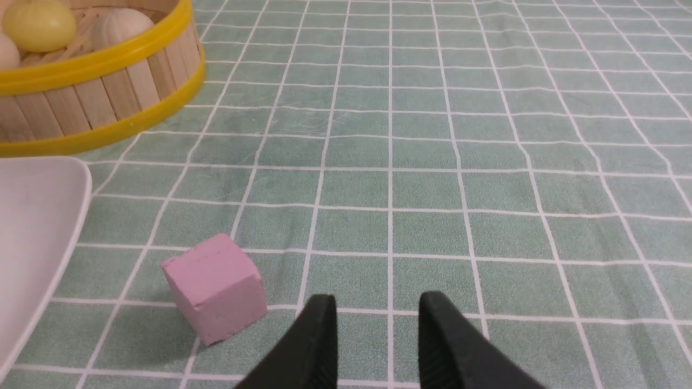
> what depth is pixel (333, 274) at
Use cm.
~28.7 centimetres
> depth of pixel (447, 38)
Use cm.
~51.8 centimetres
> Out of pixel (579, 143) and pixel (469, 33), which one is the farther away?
pixel (469, 33)
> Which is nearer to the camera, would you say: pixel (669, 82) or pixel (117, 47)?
pixel (117, 47)
